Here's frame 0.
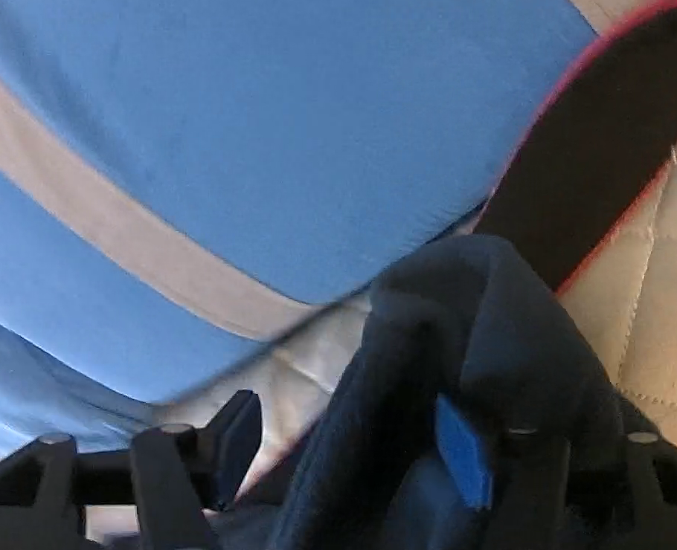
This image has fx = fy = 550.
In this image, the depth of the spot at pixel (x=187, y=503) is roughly seven centimetres.
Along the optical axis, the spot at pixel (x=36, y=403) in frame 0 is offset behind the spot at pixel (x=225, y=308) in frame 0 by twelve centimetres.
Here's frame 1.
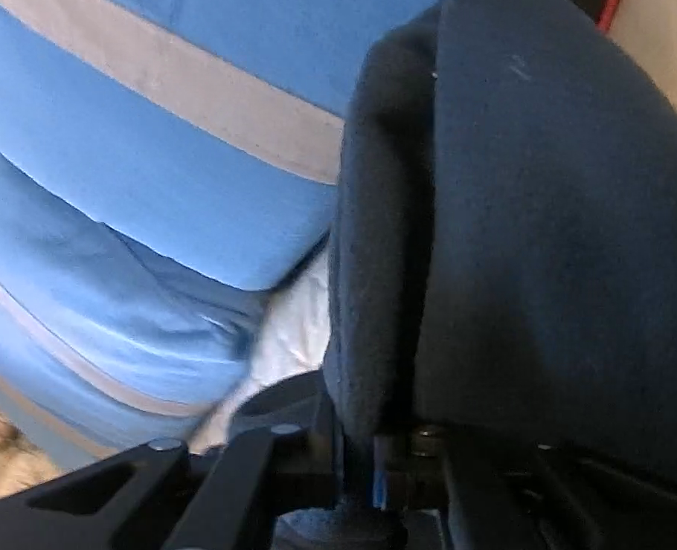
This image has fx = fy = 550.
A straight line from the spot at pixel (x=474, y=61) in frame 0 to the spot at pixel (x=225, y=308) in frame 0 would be sixteen centimetres long.
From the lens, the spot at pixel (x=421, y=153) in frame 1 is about eleven centimetres away.
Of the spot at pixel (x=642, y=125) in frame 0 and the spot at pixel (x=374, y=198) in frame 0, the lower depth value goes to the spot at pixel (x=642, y=125) in frame 0.
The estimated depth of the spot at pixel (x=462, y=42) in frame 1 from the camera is ten centimetres.
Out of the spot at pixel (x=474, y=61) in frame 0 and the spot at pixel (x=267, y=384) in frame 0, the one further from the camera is the spot at pixel (x=267, y=384) in frame 0.
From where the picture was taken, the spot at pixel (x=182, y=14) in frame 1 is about twenty-one centimetres away.
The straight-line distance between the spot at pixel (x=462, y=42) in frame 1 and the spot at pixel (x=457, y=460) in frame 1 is eight centimetres.
